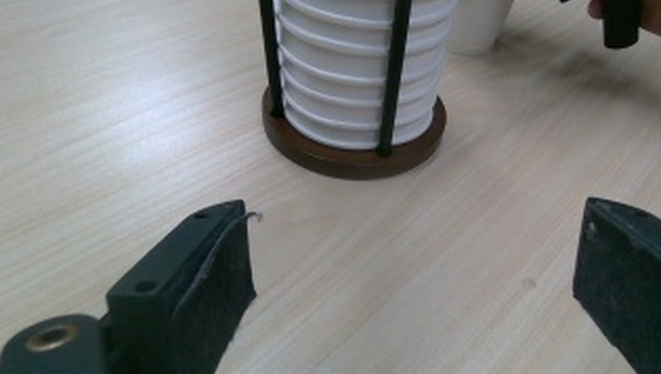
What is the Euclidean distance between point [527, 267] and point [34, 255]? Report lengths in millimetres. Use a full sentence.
The segment joining point [527, 267] and point [34, 255] has a length of 215 mm.
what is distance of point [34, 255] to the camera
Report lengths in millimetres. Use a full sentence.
The depth of point [34, 255] is 200 mm.
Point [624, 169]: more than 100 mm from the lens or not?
yes
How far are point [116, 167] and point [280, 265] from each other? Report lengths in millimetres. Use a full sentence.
The distance from point [116, 167] to point [280, 265] is 105 mm.
